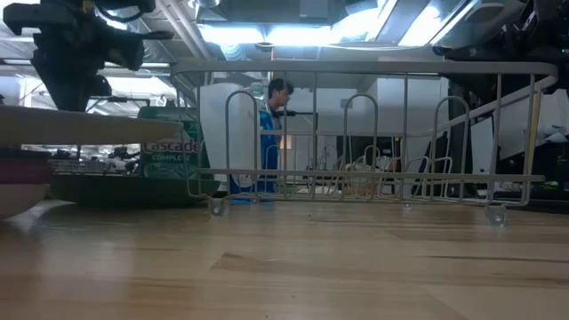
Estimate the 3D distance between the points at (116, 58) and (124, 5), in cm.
6.9
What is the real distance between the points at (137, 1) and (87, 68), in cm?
11.1
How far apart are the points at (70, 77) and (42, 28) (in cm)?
6.6
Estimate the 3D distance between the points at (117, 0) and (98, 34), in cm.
5.5
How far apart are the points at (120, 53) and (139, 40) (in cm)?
3.0
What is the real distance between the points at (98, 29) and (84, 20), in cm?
1.8
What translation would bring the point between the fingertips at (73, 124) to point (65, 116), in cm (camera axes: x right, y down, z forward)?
-0.5, -0.9, -0.7
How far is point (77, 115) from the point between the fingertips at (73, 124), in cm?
1.4
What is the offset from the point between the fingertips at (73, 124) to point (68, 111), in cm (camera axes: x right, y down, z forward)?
-0.2, -1.5, -0.6
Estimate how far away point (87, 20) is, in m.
0.357
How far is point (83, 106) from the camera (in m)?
0.367
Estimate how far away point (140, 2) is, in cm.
38.3
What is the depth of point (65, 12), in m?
0.289
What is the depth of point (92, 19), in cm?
36.5
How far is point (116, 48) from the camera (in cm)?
36.6
